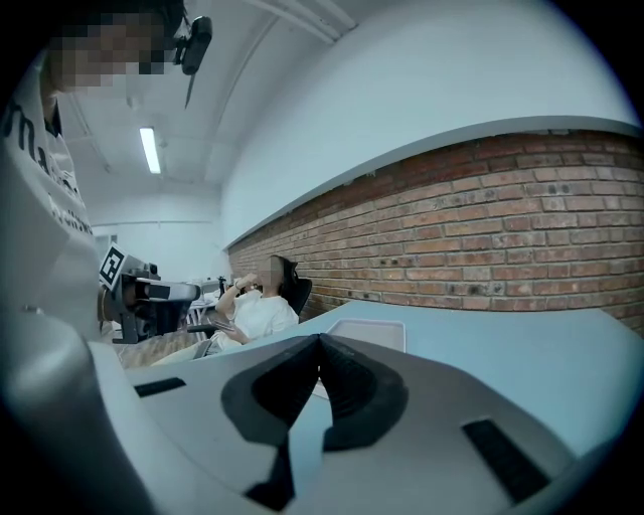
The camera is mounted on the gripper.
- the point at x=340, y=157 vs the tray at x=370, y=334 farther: The point at x=340, y=157.
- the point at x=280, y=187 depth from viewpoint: 113 cm.
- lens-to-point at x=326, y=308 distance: 104 cm.
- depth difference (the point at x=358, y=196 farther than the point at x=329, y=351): 70 cm.
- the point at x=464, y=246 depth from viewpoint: 47 cm.
